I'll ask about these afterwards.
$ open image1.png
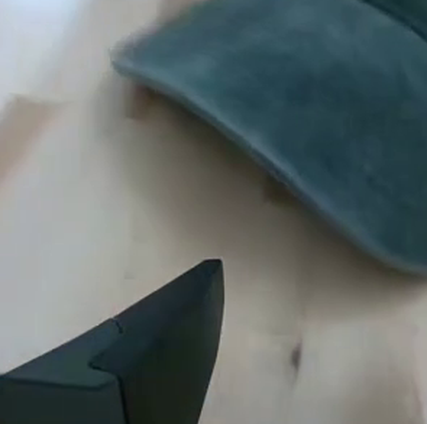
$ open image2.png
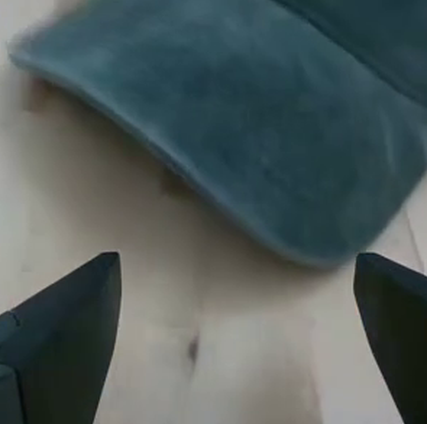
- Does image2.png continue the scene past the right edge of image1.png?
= yes
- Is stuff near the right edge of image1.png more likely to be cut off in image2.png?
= no
